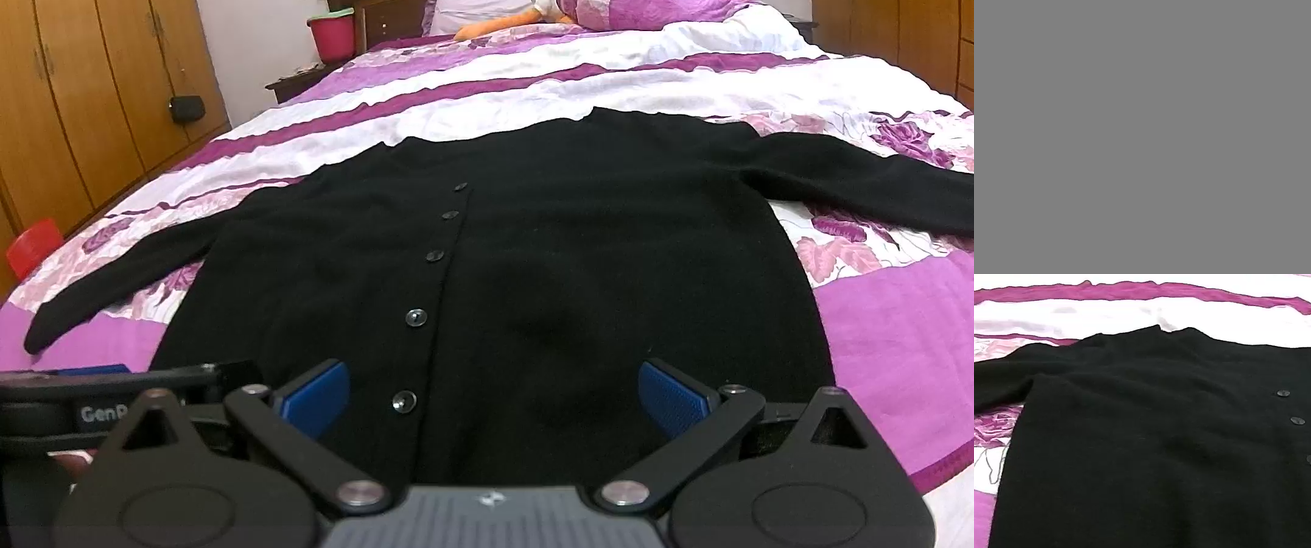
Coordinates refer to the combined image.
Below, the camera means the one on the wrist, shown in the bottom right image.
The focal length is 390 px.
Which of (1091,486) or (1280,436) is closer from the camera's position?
(1091,486)

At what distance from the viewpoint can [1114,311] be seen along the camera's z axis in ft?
1.823

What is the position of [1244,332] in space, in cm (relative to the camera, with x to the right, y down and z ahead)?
(13.5, -10.8, 51.1)

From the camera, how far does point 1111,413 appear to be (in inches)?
12.07

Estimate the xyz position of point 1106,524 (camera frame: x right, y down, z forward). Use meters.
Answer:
(-0.020, 0.062, 0.208)

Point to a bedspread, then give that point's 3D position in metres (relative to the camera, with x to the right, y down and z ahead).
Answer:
[1125, 303], at (-0.025, -0.163, 0.580)

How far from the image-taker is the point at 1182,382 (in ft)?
1.185

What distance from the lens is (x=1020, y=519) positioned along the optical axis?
203mm

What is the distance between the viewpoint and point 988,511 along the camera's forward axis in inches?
8.56

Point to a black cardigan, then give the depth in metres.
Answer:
(1174, 465), 0.253 metres

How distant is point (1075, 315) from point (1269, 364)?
0.276 metres

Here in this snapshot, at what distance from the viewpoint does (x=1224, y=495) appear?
22.9 cm

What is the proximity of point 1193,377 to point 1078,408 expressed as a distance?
121mm

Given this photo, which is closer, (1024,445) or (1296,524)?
(1296,524)

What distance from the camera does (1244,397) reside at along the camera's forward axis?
341mm

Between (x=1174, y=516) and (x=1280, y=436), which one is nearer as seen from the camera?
(x=1174, y=516)

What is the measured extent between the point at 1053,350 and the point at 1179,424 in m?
0.192

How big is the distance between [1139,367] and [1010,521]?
0.218 m

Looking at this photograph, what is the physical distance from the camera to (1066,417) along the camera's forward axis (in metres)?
0.290
